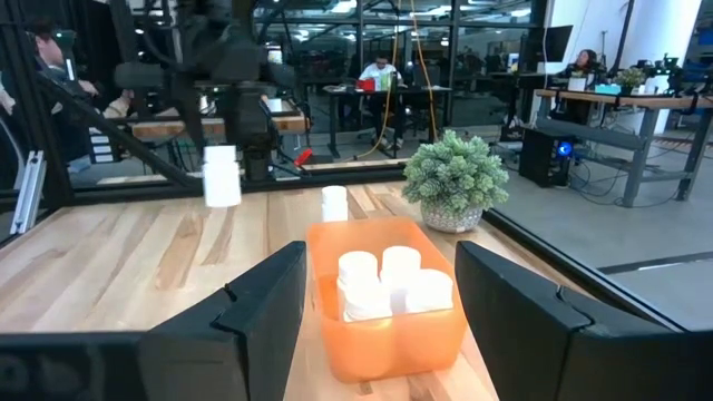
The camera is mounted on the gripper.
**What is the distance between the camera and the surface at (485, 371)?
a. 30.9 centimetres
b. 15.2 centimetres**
a

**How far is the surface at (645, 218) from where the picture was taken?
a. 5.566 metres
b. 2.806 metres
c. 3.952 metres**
b

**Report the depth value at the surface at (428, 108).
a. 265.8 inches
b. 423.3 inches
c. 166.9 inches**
c

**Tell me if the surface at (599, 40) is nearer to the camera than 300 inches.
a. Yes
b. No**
a

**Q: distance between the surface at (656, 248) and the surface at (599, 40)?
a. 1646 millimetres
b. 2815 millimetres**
b

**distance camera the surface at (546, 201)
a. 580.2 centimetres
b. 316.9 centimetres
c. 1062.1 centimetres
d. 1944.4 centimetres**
b

